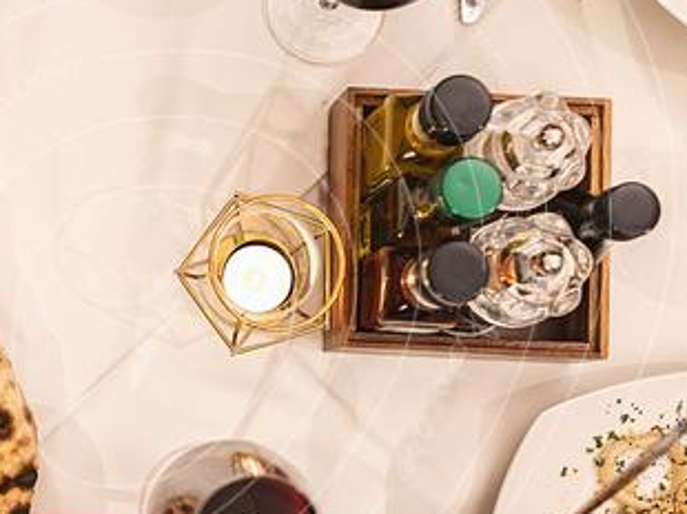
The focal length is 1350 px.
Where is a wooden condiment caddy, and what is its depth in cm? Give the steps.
Position in the image: (501, 340)
Edge pixels: (326, 182), (608, 329)
Size in pixels = √((608 - 326)² + (329 - 182)²) = 318 px
Real size ≈ 16.8 cm
Depth = focal length · real size / size in pixels = 1350 · 16.8 / 318 = 71.3 cm
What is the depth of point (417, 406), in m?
0.77
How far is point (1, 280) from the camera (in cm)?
75.5
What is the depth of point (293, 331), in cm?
74.4
